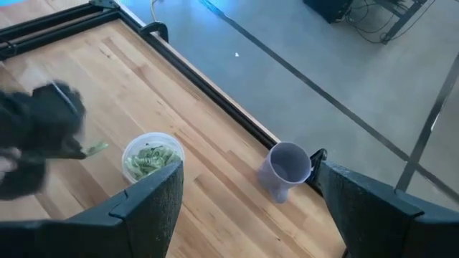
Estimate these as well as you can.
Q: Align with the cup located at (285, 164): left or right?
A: right
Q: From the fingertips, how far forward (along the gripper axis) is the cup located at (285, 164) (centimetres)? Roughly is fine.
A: 35
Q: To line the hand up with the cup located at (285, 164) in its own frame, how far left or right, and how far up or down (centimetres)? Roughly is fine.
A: right: 10, down: 19
